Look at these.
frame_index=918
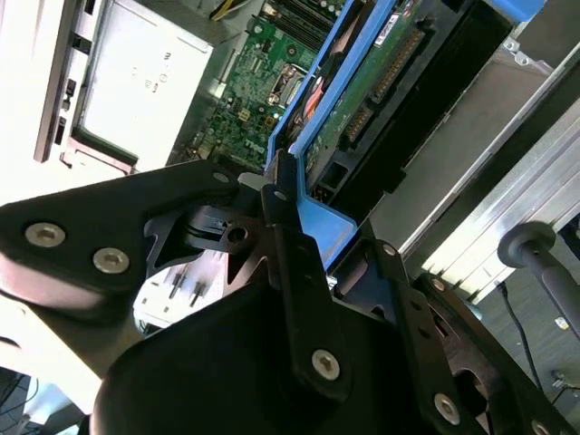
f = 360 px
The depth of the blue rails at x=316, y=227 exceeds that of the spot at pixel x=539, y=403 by 1.9 inches.
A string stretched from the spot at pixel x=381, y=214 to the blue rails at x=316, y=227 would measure 13.2 inches.
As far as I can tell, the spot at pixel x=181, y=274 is 22.6 inches from the camera.
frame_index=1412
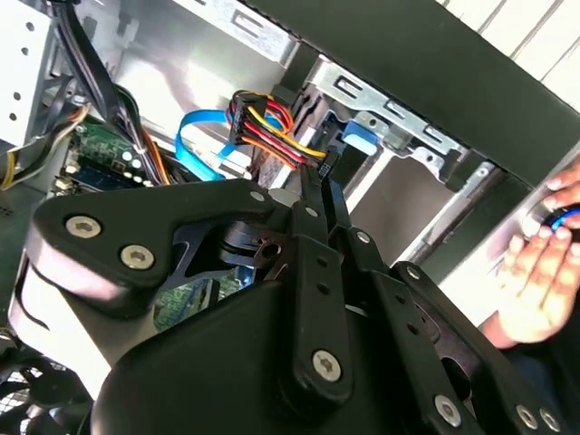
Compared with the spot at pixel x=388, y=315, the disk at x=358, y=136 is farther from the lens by 3.0 inches.
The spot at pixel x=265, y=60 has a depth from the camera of 11.7 inches.
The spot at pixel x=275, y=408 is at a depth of 2.5 inches.
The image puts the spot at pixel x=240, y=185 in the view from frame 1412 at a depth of 4.7 inches.
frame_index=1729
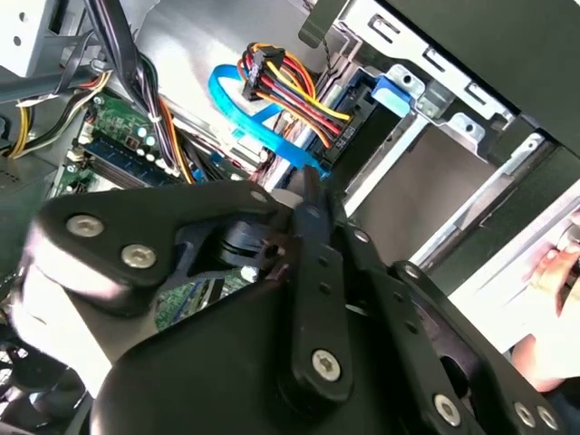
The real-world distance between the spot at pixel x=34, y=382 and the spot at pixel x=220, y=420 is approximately 13.2 inches.
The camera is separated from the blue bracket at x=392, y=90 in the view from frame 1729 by 6.0 inches.
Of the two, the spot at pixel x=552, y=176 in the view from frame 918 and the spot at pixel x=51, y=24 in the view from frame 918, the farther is the spot at pixel x=552, y=176 in the view from frame 918.
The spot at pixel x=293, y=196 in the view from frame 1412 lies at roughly 5.3 inches from the camera.
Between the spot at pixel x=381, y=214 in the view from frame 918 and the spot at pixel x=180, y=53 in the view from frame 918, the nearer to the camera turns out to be the spot at pixel x=180, y=53 in the view from frame 918.
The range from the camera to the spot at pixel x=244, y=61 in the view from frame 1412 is 11.7 inches.
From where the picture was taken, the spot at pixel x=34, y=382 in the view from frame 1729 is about 11.8 inches away.
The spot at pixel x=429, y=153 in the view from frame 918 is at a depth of 16.7 inches.
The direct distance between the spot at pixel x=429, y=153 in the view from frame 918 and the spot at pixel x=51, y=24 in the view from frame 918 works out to 15.0 inches.
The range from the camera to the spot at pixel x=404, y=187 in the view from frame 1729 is 10.9 inches.
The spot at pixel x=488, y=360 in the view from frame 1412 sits 3.7 inches from the camera.
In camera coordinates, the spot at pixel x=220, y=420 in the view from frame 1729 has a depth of 2.3 inches.
